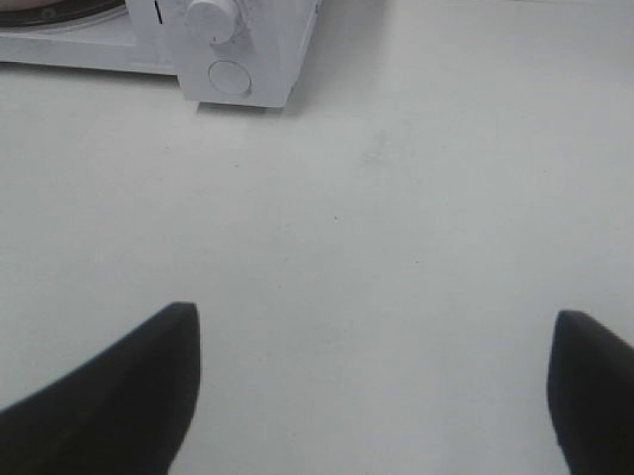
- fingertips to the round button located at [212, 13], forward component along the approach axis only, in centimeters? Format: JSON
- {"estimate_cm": 36.8}
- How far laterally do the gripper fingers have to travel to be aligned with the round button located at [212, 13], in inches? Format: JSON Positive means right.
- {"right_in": -4.7}
